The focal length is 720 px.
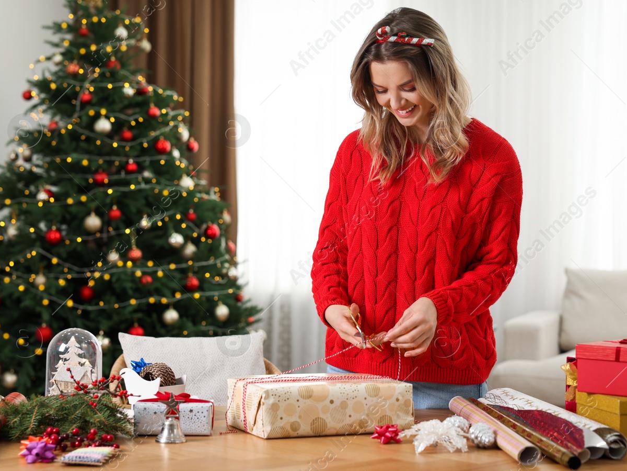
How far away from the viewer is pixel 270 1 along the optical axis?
470 centimetres

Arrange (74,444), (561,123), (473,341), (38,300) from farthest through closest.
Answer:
(561,123)
(38,300)
(473,341)
(74,444)

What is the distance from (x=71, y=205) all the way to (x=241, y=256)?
1.60m

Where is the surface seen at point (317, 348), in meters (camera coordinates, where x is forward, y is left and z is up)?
(4.74, -0.03, -0.74)

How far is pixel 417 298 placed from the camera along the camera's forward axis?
1.56m

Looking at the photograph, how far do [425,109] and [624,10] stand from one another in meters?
3.24

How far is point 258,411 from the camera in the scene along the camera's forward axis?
124 centimetres

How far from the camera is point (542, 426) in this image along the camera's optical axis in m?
1.17

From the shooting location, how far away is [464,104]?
62.7 inches

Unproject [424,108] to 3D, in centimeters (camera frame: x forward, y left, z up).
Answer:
(156, -24, 28)

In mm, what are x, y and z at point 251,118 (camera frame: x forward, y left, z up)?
(4720, 407, 767)

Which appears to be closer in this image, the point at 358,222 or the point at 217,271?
the point at 358,222

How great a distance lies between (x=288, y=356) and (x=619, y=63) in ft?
9.02

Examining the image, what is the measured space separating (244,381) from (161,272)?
2150mm

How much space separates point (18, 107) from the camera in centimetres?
431

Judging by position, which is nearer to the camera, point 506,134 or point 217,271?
point 217,271

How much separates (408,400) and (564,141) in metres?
3.47

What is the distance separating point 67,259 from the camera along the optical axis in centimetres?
343

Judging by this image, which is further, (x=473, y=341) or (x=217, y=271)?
(x=217, y=271)

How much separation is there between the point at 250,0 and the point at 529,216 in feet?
7.47

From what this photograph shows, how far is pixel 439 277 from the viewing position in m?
1.55

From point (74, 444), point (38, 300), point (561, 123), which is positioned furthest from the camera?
point (561, 123)

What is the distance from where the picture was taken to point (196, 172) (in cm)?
449
